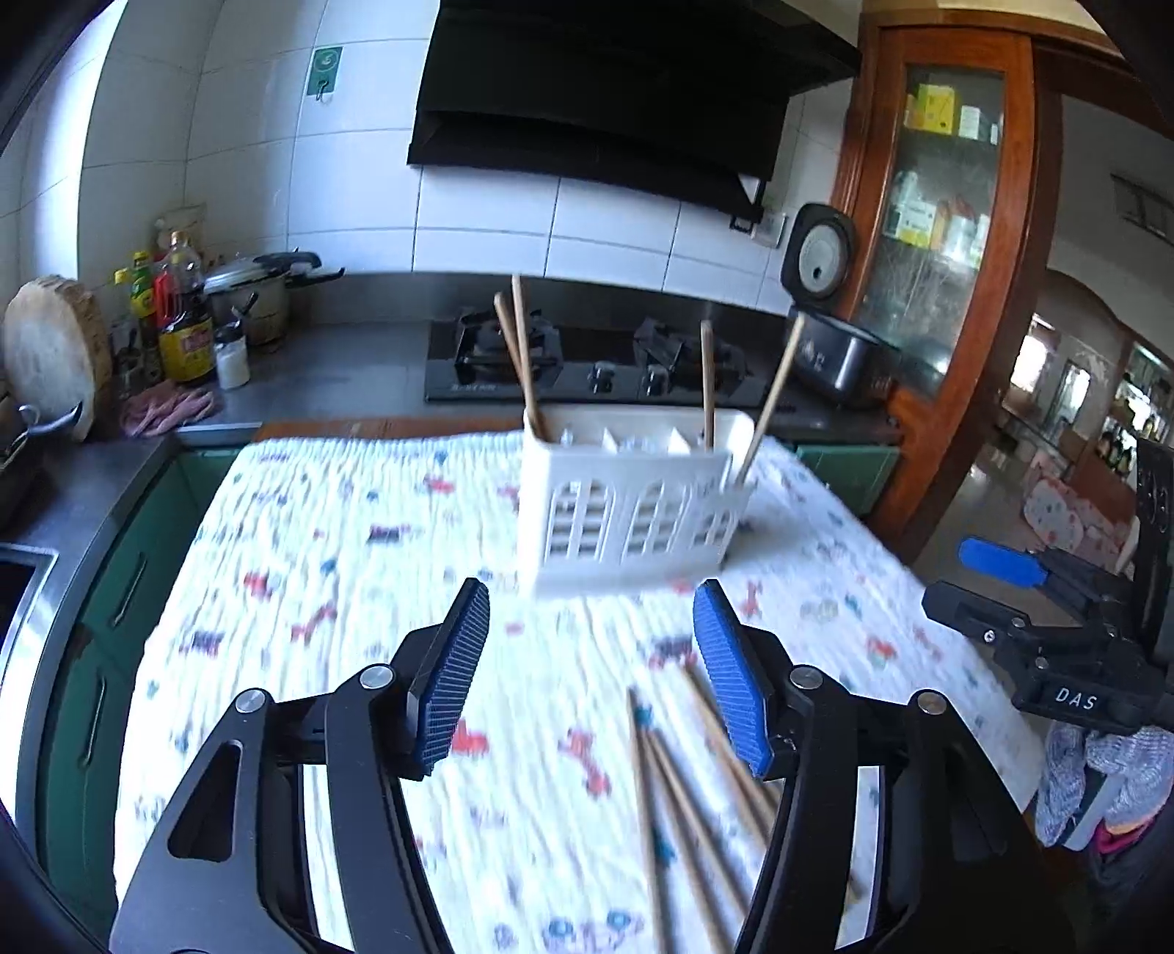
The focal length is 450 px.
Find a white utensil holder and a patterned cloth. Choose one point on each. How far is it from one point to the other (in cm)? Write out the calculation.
White utensil holder: at (625, 505), depth ≈ 32.7 cm
Patterned cloth: at (328, 548), depth ≈ 35.9 cm
Offset in the image plane ≈ 26.8 cm
Depth offset = 35.9 - 32.7 = 3.2 cm
Straight-line distance = √(offset in the image plane² + depth offset²) = √(26.8² + 3.2²) = 27.0 cm
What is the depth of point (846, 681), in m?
0.317
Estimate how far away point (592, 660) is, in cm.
31.6
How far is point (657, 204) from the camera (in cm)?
101.1
